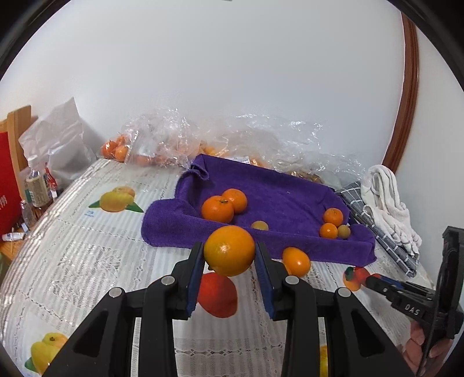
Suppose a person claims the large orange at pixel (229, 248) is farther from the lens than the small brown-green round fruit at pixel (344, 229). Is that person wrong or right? wrong
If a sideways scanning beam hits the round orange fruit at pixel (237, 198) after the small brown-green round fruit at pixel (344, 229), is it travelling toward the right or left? left
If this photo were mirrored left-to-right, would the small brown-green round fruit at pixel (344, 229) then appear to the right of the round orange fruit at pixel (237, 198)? no
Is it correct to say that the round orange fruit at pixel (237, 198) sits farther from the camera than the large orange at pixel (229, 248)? yes
